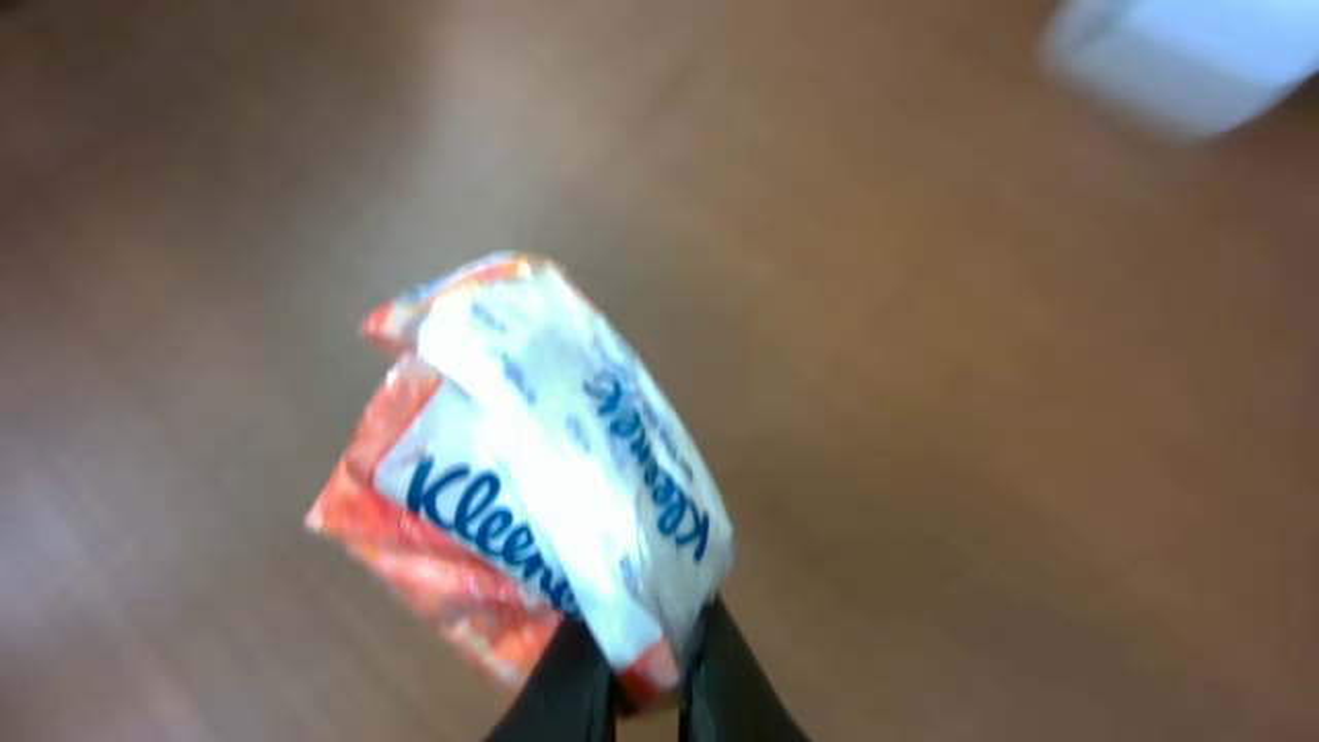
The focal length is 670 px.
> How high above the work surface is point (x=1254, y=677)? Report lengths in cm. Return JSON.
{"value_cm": 0.0}
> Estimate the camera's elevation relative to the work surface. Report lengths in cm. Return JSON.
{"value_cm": 22.9}
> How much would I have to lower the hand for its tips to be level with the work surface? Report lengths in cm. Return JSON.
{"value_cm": 12.8}
